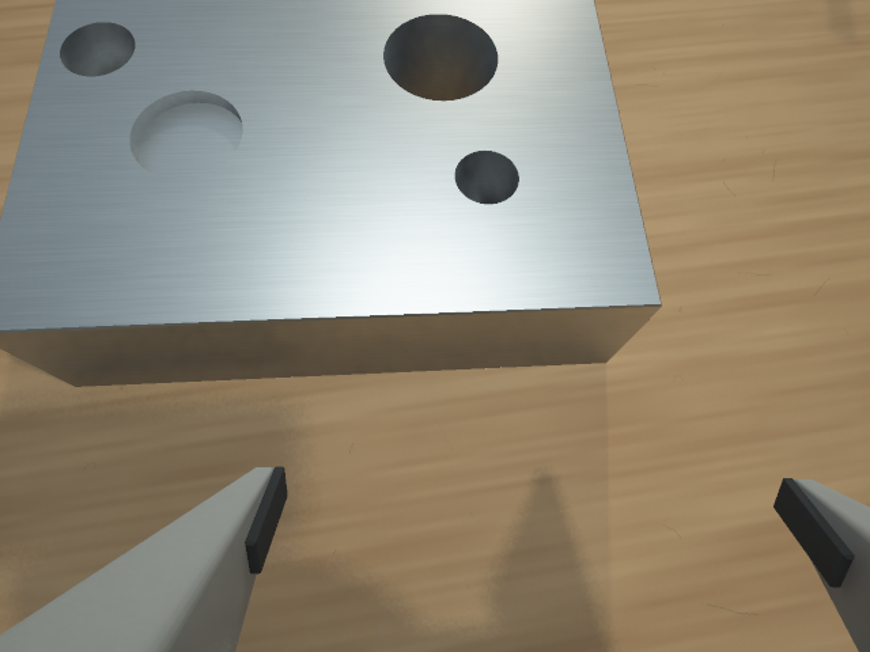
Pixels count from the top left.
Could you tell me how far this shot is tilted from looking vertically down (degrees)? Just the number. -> 22
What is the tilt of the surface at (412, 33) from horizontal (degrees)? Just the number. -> 90
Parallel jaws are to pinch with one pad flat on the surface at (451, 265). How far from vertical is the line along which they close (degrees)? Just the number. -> 0
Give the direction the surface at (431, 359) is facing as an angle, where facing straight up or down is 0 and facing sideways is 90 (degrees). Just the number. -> 90
